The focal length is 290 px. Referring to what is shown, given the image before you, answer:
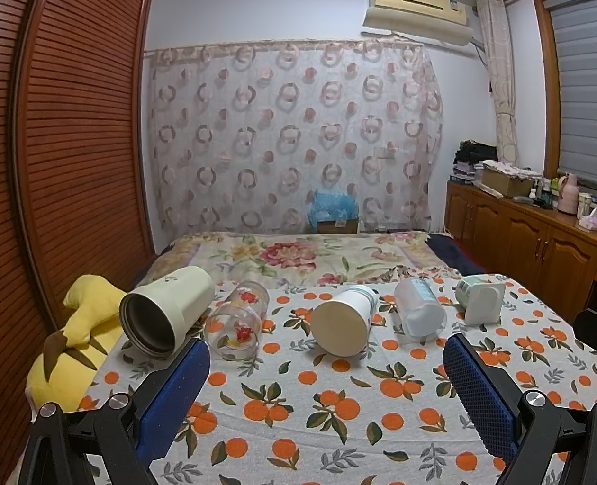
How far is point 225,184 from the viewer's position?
2.177 meters

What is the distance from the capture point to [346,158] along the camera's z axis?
7.072ft

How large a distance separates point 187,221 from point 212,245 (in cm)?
97.7

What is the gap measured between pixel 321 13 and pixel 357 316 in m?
2.383

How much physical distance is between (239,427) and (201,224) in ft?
7.137

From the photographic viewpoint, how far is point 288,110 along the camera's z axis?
202.8cm

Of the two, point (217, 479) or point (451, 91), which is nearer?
point (217, 479)

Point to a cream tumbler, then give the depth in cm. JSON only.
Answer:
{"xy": [167, 311], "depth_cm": 29.8}

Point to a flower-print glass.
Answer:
(238, 327)

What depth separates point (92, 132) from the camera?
0.813 m

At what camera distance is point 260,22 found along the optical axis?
1.787 meters

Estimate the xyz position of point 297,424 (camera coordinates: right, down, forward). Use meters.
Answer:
(-0.005, 0.169, 0.234)

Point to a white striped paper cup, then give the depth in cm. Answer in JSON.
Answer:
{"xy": [345, 321], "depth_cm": 31.0}

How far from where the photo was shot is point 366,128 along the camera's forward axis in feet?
6.796

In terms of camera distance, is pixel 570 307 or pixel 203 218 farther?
pixel 203 218

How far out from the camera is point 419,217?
7.329 ft

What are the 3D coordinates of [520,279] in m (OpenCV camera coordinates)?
(1.289, 0.202, 1.338)

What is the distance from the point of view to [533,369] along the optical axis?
0.245 meters

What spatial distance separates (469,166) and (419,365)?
216.6cm

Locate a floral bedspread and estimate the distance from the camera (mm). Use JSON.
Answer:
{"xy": [300, 257], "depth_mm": 1323}

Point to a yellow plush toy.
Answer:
[75,347]

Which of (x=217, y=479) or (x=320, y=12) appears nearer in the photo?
(x=217, y=479)

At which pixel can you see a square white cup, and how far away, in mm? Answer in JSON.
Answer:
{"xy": [482, 302], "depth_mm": 346}
